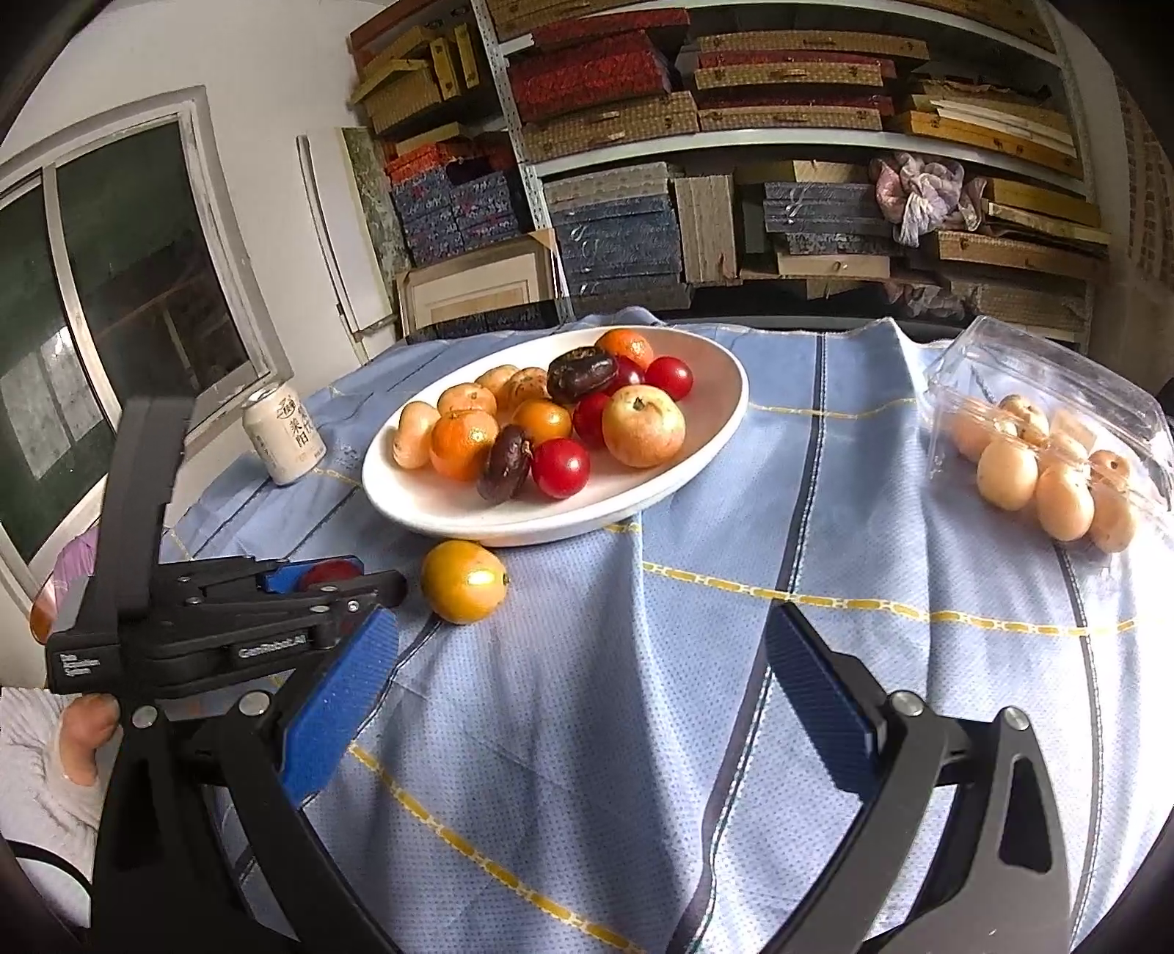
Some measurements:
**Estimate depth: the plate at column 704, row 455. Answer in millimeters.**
202

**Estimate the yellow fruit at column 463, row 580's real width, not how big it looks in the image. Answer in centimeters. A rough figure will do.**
4

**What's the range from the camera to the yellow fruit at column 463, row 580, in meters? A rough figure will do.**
0.18

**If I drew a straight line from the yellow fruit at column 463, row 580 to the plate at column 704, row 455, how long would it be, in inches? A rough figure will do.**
5

